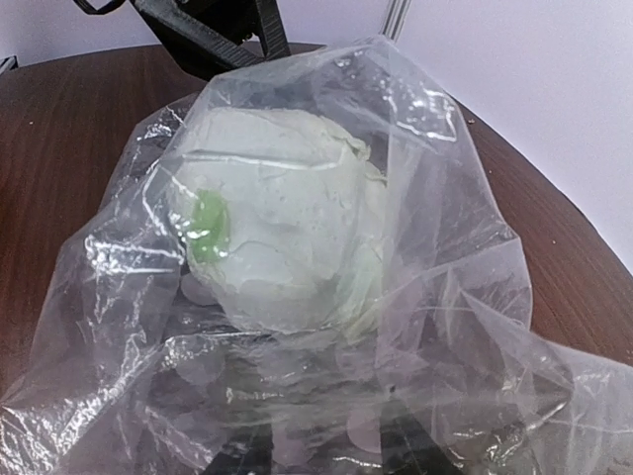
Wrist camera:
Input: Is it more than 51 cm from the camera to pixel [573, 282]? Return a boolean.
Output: False
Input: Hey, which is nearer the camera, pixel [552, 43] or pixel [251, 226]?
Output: Pixel [251, 226].
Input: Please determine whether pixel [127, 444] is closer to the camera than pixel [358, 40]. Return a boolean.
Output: True
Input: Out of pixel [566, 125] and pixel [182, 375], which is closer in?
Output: Pixel [182, 375].
